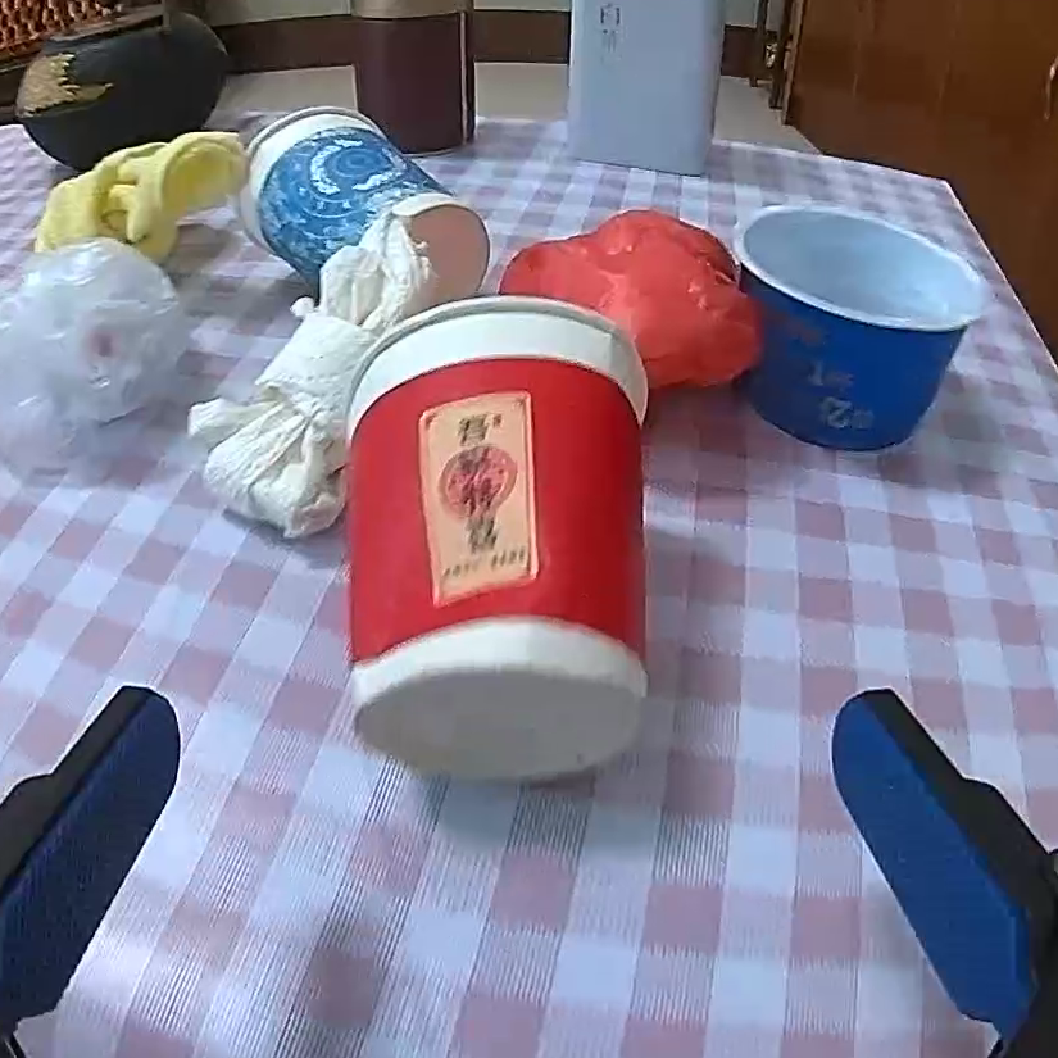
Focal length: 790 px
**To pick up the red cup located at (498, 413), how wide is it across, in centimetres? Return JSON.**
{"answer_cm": 5.6}

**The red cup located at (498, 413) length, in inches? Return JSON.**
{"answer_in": 3.8}

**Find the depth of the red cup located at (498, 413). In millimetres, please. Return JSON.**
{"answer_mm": 145}

